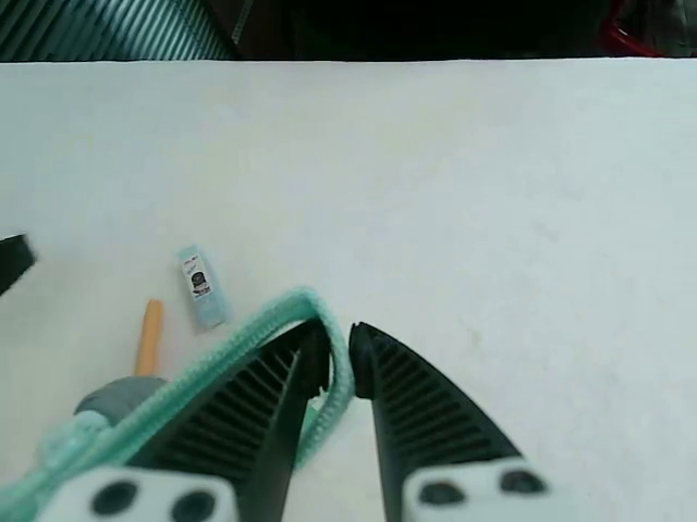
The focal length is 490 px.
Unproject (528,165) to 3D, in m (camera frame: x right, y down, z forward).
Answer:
(0.123, -0.058, 0.327)

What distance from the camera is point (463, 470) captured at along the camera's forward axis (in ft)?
0.254

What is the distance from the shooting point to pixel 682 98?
32.6 centimetres

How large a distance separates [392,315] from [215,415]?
221mm

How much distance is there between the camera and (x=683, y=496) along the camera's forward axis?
0.823ft

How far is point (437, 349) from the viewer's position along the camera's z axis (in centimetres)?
29.7

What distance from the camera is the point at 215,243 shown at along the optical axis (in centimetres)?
34.7

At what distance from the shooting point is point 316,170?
13.91 inches

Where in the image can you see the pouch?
(272, 314)

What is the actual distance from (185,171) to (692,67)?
361 mm

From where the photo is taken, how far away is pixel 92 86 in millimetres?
418

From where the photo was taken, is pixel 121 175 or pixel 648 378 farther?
pixel 121 175

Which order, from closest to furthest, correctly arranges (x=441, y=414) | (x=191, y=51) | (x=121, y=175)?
(x=441, y=414) → (x=121, y=175) → (x=191, y=51)

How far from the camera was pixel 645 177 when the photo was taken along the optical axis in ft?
1.022

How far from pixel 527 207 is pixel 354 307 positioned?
0.420ft

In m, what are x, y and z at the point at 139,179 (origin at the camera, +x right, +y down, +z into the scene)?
(-0.153, -0.055, 0.376)

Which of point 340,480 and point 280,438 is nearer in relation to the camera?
point 280,438

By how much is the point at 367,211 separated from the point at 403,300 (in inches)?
2.64
